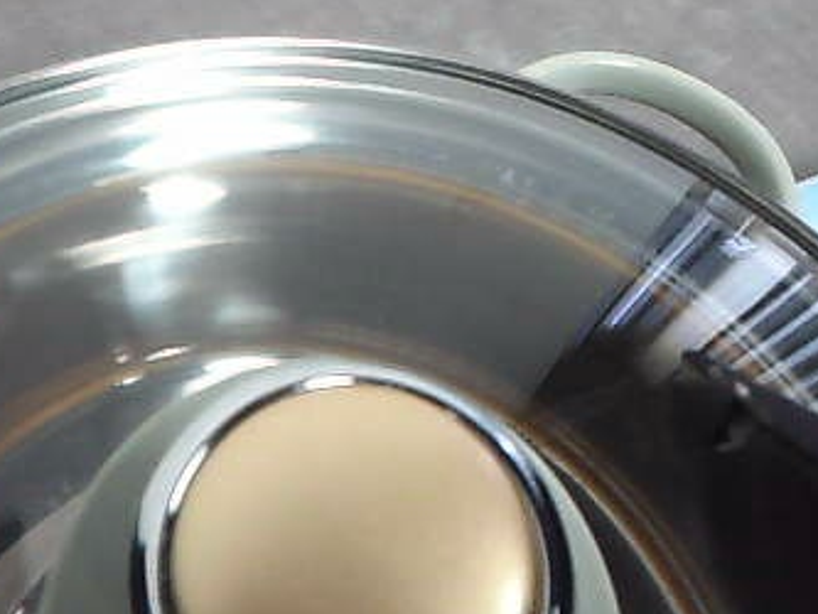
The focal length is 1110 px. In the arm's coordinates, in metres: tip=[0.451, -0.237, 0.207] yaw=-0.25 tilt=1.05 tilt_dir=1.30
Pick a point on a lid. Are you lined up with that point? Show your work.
Lid: at (234, 192)
Spot straight below the gripper: (297, 393)
Offset right in the image ≈ -0.010 m
Offset up in the image ≈ 0.071 m
Image right, in the arm's axes = (cos(yaw), sin(yaw)) = (cos(-0.25), sin(-0.25)) = (0.969, -0.247)
Image up, in the arm's axes = (-sin(yaw), cos(yaw)) = (0.247, 0.969)
Move = offset right × image right + offset up × image up = -0.010 × (0.969, -0.247) + 0.071 × (0.247, 0.969) = (0.008, 0.071) m
Goal = tip + move = (0.451, -0.237) + (0.008, 0.071) = (0.459, -0.166) m
Length of the move = √(0.008² + 0.071²) = 0.071 m
Lined up (within 0.02 m)? 0.071 ≥ 0.02, so no
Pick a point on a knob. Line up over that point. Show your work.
Knob: at (354, 561)
Spot straight below the gripper: (297, 393)
Offset right in the image ≈ 0.006 m
Offset up in the image ≈ -0.020 m
Image right, in the arm's axes = (cos(yaw), sin(yaw)) = (cos(-0.25), sin(-0.25)) = (0.969, -0.247)
Image up, in the arm's axes = (-sin(yaw), cos(yaw)) = (0.247, 0.969)
Move = offset right × image right + offset up × image up = 0.006 × (0.969, -0.247) + (-0.020) × (0.247, 0.969) = (0.001, -0.021) m
Goal = tip + move = (0.451, -0.237) + (0.001, -0.021) = (0.452, -0.258) m
Length of the move = √(0.001² + (-0.021)²) = 0.021 m
Already lined up (within 0.02 m)? 0.021 ≥ 0.02, so no
